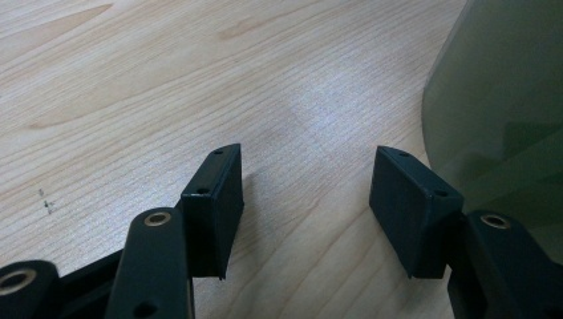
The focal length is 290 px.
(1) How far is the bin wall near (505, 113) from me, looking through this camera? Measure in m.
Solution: around 0.075 m
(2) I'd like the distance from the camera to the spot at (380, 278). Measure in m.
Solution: around 0.098 m
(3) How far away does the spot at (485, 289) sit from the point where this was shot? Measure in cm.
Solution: around 5.3 cm
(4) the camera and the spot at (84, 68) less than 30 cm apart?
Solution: yes
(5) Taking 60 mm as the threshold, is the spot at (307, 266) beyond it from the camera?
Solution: yes
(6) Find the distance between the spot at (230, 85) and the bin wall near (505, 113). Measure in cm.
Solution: around 10.1 cm
